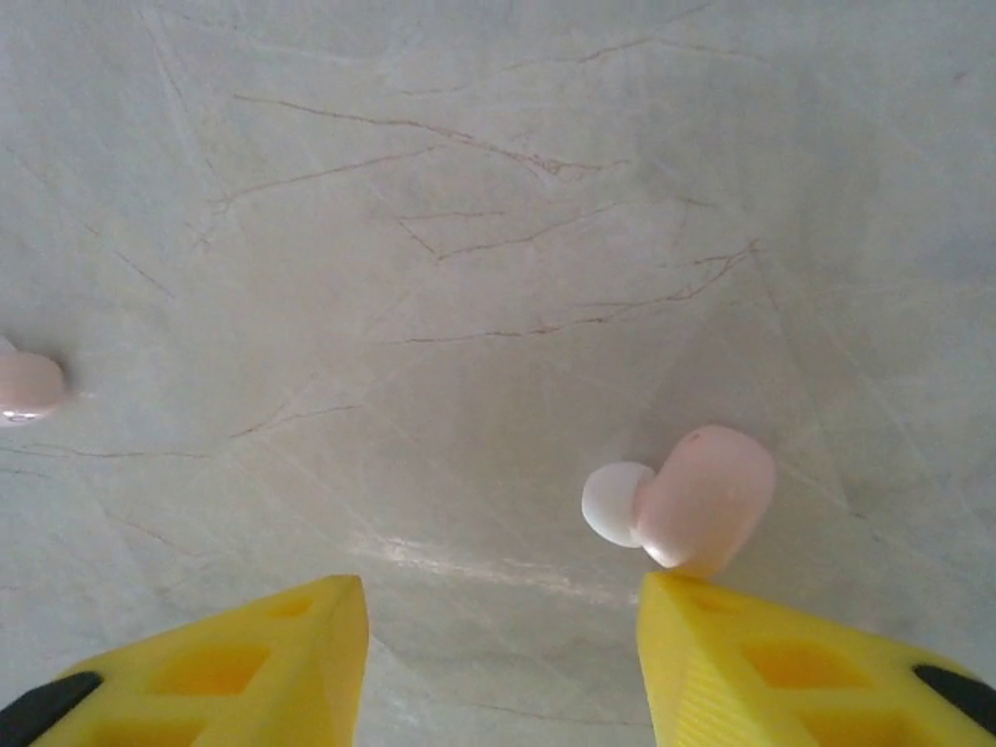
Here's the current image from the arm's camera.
How much distance separates the camera from the pale pink earbud?
(A) 1 inch
(B) 3 inches
(C) 2 inches
(B)
